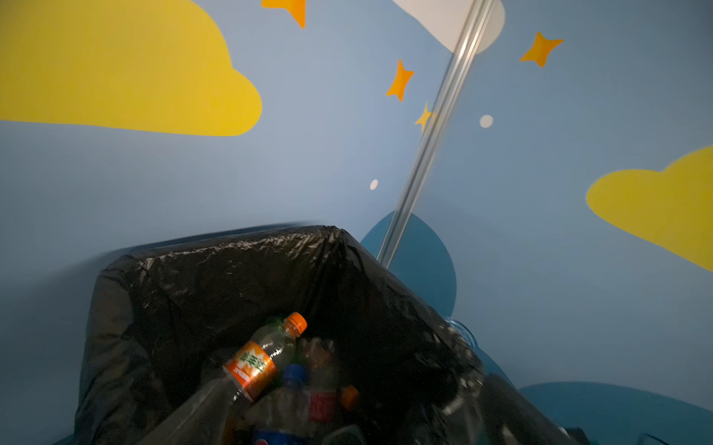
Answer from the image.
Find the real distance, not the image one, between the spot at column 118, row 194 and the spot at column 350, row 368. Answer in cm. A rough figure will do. About 36 centimeters.
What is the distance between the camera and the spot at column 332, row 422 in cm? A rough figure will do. Its depth is about 33 centimeters.
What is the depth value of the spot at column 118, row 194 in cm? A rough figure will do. It's roughly 24 centimeters from the lens.
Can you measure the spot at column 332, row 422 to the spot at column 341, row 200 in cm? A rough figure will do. I'd say 35 centimeters.
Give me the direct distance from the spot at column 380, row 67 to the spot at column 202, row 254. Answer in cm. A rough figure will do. roughly 37 centimeters
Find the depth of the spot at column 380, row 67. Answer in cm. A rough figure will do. The depth is 40 centimeters.
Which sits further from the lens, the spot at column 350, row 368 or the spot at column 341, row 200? It's the spot at column 341, row 200.
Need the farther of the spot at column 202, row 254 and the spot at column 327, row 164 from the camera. Probably the spot at column 327, row 164.
